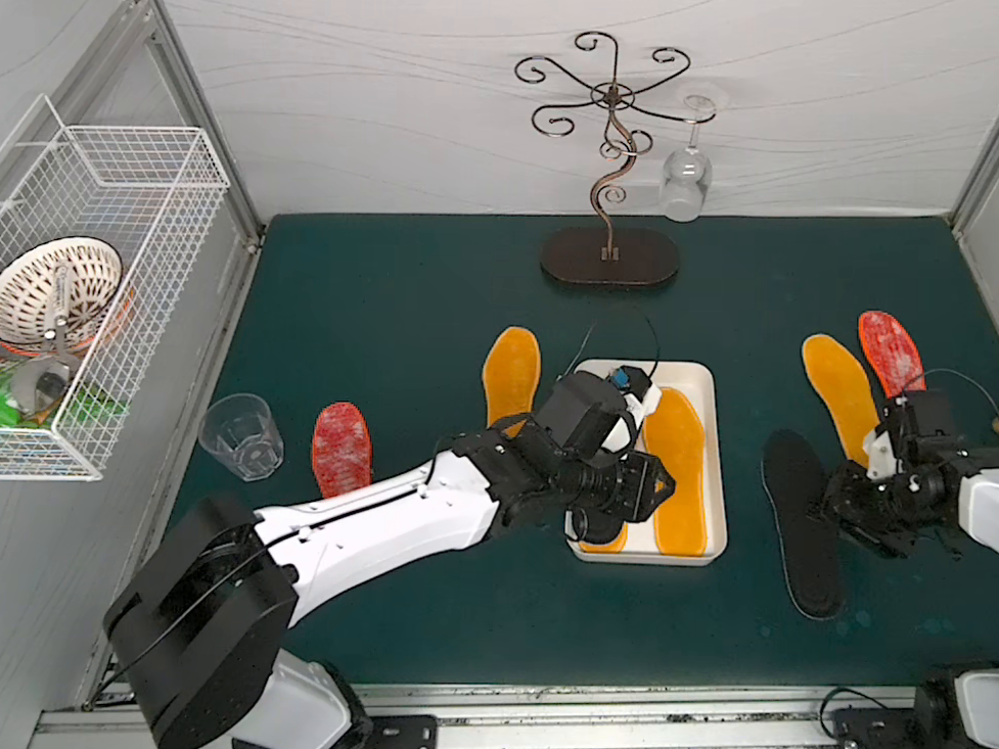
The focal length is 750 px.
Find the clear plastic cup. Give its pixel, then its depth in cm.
(239, 429), 95.7 cm
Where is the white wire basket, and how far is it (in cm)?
(21, 336), 65.4 cm
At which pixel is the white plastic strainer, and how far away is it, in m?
(55, 293), 0.653 m
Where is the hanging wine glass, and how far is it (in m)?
(691, 178), 0.996 m
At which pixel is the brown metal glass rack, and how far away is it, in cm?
(578, 259), 117.6 cm
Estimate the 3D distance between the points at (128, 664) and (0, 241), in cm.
45.1
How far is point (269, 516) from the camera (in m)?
0.48
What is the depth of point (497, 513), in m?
0.58
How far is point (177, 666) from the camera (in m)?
0.43
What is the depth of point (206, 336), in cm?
114.9
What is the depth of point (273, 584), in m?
0.44
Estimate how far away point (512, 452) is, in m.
0.65
